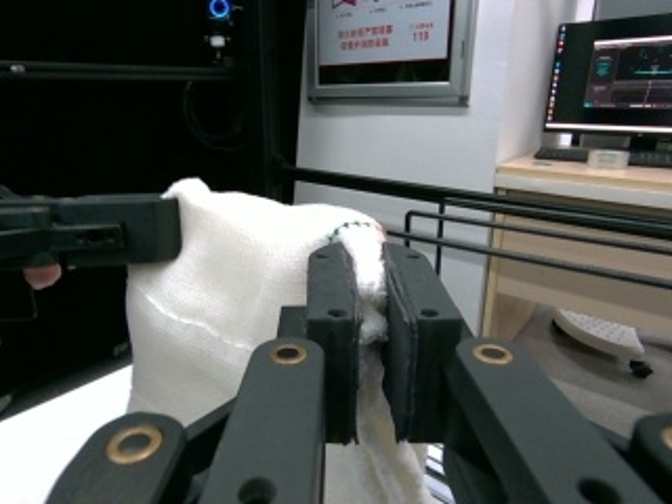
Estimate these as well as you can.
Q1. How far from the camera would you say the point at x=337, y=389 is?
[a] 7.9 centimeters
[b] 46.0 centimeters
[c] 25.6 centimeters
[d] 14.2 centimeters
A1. [a] 7.9 centimeters

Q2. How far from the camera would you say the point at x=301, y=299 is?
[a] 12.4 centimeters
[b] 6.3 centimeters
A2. [a] 12.4 centimeters

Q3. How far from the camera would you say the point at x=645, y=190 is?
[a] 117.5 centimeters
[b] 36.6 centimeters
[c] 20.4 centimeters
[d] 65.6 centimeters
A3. [a] 117.5 centimeters

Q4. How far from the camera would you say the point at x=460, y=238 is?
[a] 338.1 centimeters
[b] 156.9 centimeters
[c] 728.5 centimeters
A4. [b] 156.9 centimeters

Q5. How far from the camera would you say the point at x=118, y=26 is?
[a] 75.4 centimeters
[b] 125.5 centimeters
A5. [b] 125.5 centimeters

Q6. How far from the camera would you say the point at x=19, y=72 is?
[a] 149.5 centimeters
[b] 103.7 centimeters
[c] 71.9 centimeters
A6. [b] 103.7 centimeters

